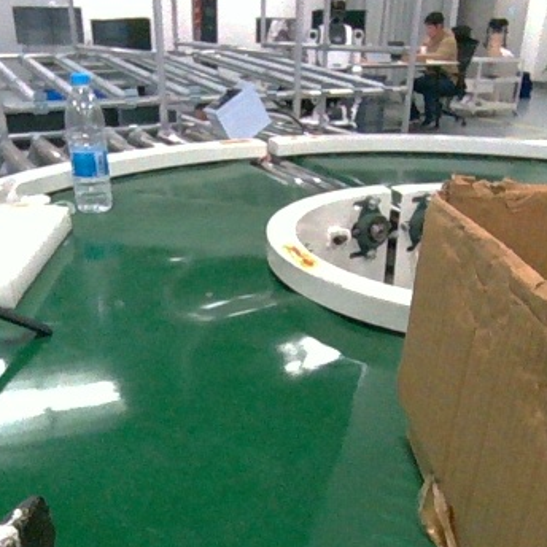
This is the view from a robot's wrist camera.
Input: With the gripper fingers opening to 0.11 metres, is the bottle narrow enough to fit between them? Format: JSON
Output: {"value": true}
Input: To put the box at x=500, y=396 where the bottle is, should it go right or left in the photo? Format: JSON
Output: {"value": "left"}
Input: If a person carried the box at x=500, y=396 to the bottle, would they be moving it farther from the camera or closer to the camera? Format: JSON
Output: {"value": "farther"}
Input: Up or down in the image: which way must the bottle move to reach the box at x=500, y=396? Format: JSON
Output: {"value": "down"}
